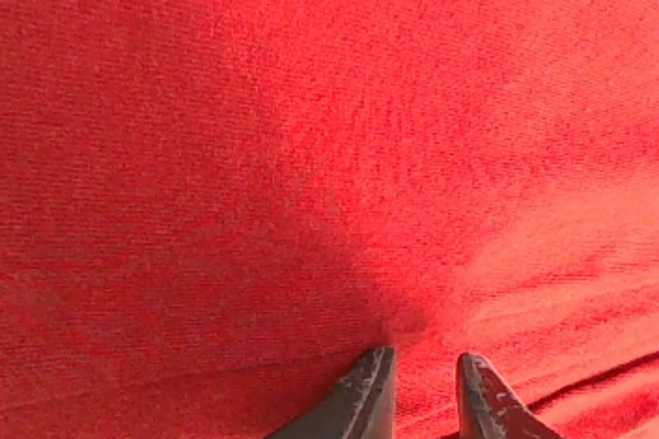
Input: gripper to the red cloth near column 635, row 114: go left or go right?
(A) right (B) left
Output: A
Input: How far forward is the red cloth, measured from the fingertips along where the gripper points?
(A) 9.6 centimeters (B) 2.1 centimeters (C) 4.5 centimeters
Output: C
